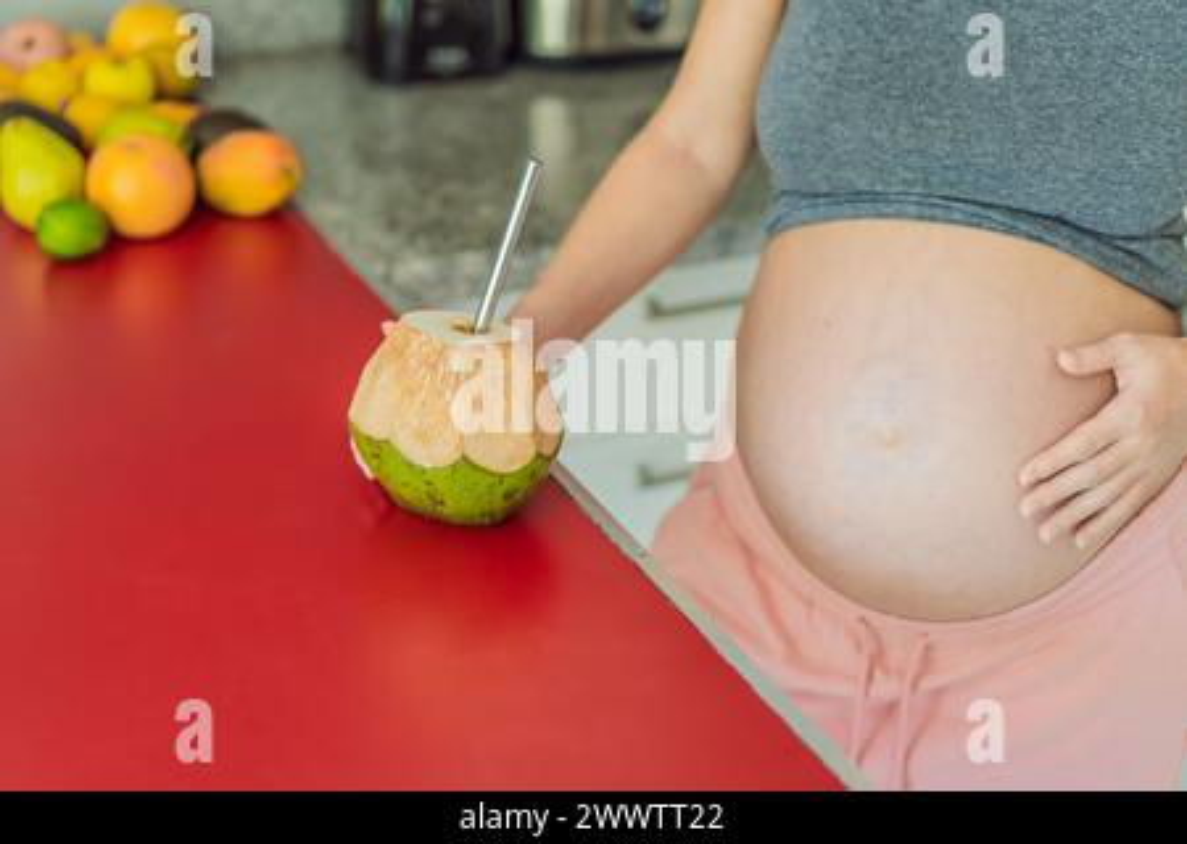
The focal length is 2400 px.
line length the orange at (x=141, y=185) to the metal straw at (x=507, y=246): 0.49 m
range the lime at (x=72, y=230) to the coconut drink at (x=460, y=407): 0.50 m
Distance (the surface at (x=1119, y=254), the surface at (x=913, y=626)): 0.31 m
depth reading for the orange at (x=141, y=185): 1.88 m
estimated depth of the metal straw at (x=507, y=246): 1.50 m
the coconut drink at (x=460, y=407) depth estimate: 1.50 m
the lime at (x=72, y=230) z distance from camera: 1.85 m
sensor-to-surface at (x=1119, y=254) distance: 1.74 m
